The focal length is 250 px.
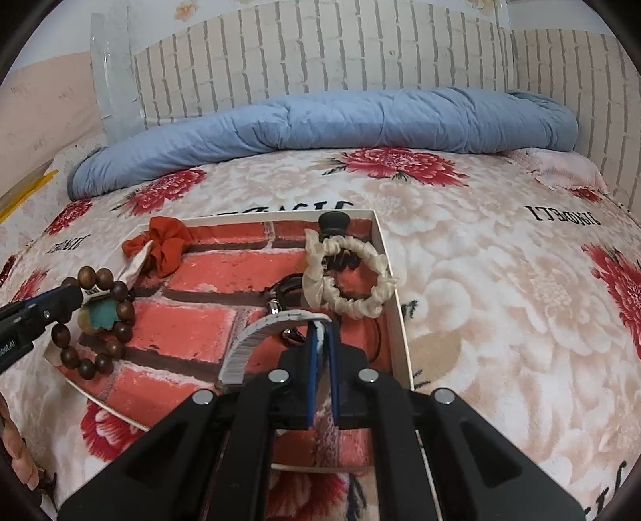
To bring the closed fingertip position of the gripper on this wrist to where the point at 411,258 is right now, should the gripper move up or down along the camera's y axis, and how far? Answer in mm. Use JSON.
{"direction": "up", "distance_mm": 41}

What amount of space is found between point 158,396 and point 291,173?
43.2cm

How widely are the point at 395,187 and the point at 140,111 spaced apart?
128.1 cm

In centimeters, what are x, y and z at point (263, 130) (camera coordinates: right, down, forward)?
(-14.9, -34.2, 56.4)

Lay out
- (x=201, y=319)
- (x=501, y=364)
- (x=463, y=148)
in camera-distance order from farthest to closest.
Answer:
1. (x=463, y=148)
2. (x=201, y=319)
3. (x=501, y=364)

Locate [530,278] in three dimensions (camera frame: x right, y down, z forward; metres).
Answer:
(0.224, 0.017, 0.194)

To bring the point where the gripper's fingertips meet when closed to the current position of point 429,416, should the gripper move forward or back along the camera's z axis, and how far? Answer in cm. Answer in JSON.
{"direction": "back", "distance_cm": 7.0}

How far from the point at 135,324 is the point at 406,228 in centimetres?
31.6

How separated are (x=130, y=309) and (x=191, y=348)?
0.081 meters

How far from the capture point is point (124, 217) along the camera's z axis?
40.7 cm

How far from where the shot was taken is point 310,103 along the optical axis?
58.8cm

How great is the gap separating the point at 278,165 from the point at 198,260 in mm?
330

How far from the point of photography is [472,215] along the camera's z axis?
11.46 inches

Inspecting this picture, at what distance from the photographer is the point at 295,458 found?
0.111 meters

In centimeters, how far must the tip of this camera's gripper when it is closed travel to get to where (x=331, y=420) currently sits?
6.1

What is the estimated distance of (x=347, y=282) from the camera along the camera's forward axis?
0.730 feet

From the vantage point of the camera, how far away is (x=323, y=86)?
32.46 inches

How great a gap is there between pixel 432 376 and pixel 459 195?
30.8 centimetres

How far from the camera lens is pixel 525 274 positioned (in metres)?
0.198

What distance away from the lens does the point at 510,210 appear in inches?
11.99

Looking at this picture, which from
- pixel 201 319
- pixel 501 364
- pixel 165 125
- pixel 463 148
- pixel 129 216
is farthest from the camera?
pixel 165 125

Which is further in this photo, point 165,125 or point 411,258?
point 165,125

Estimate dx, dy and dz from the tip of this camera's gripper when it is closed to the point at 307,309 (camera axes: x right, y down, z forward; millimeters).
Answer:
(-12, 1, 65)

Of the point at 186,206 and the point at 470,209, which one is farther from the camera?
the point at 186,206

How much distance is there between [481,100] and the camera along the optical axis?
48.8cm

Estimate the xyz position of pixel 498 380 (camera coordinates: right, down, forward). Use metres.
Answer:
(0.126, 0.084, 0.127)

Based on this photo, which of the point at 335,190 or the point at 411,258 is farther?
the point at 335,190
